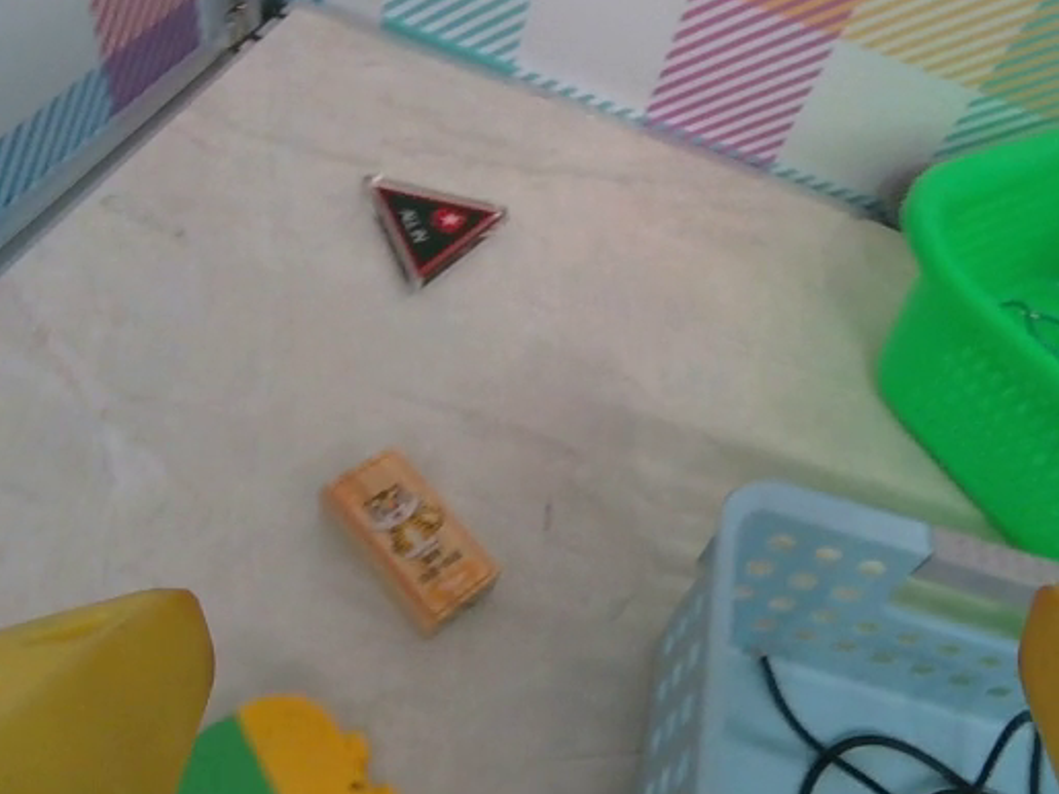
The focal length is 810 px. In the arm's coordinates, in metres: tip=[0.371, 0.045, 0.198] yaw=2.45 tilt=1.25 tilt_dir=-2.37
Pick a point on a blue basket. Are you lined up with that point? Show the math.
Blue basket: at (784, 597)
Going straight down, the gripper lands: below the picture
Offset right in the picture ≈ 0.097 m
Offset up in the picture ≈ 0.078 m
Picture right, in the arm's axes = (cos(yaw), sin(yaw)) = (cos(2.45), sin(2.45)) = (-0.770, 0.638)
Picture up, in the arm's axes = (-sin(yaw), cos(yaw)) = (-0.638, -0.770)
Move = offset right × picture right + offset up × picture up = 0.097 × (-0.770, 0.638) + 0.078 × (-0.638, -0.770) = (-0.124, 0.002) m
New position = tip + move = (0.371, 0.045) + (-0.124, 0.002) = (0.247, 0.047) m
Distance to move = √((-0.124)² + 0.002²) = 0.124 m
Lined up (within 0.02 m)? 0.124 ≥ 0.02, so no
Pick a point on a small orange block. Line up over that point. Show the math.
Small orange block: at (410, 539)
Going straight down, the gripper lands: below the picture
Offset right in the picture ≈ -0.019 m
Offset up in the picture ≈ 0.096 m
Picture right, in the arm's axes = (cos(yaw), sin(yaw)) = (cos(2.45), sin(2.45)) = (-0.770, 0.638)
Picture up, in the arm's axes = (-sin(yaw), cos(yaw)) = (-0.638, -0.770)
Move = offset right × picture right + offset up × picture up = -0.019 × (-0.770, 0.638) + 0.096 × (-0.638, -0.770) = (-0.047, -0.086) m
New position = tip + move = (0.371, 0.045) + (-0.047, -0.086) = (0.324, -0.041) m
Distance to move = √((-0.047)² + (-0.086)²) = 0.098 m
Lined up before moving (within 0.02 m)? 0.098 ≥ 0.02, so no
